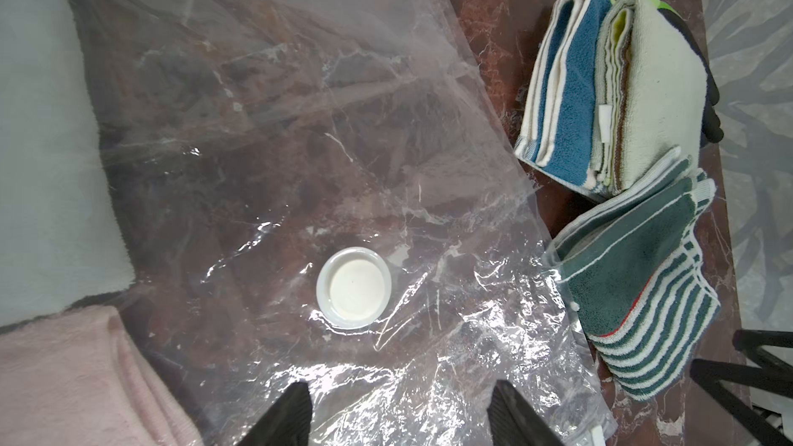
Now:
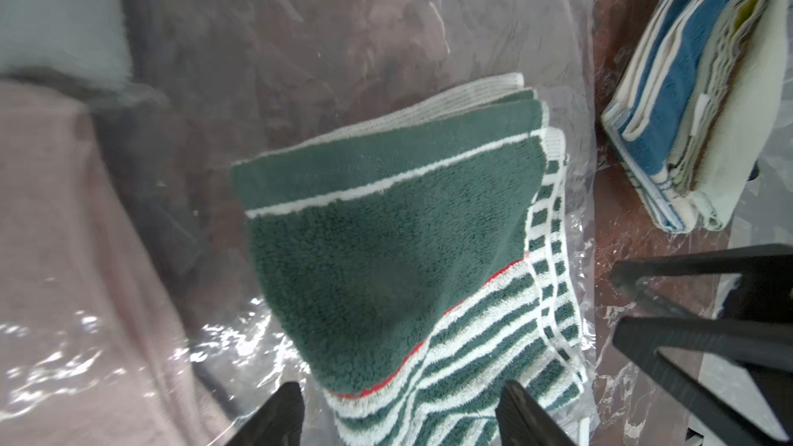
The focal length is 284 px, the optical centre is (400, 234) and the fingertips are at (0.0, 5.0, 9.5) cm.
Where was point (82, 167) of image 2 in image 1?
[116, 349]
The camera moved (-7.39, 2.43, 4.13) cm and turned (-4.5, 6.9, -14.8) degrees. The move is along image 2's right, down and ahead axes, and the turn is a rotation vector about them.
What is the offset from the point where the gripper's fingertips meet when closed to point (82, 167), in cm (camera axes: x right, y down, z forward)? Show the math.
In image 1: (116, 349)
Lens distortion: small, but non-square pixels can throw off triangulation
Depth by eye ≈ 9.5 cm
Right of the camera ≈ -10.7 cm
Down from the camera ≈ -2.1 cm
From the fingertips = (right, down, depth) − fingertips = (-10.7, -2.1, 9.5) − (0.0, 5.0, 9.5) = (-10.7, -7.1, 0.0) cm
Between the fingers? no
